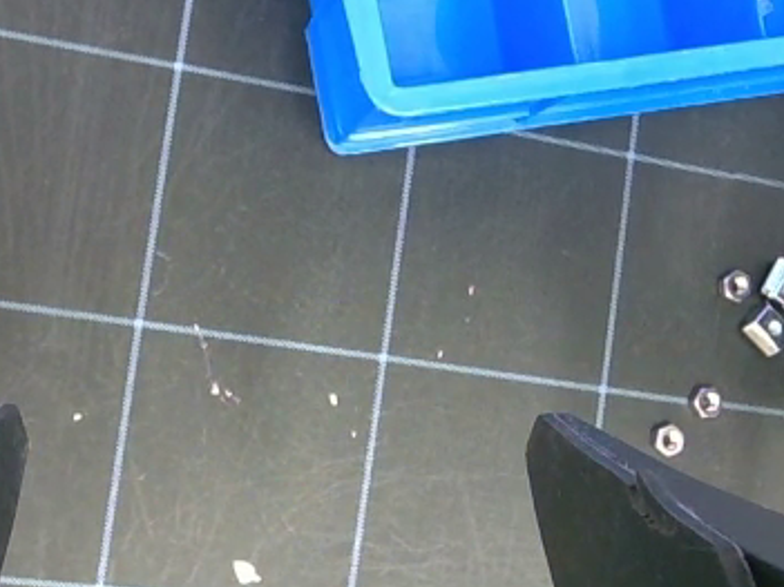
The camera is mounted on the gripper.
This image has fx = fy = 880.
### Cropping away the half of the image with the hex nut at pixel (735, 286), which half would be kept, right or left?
left

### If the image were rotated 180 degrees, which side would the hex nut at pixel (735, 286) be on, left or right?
left

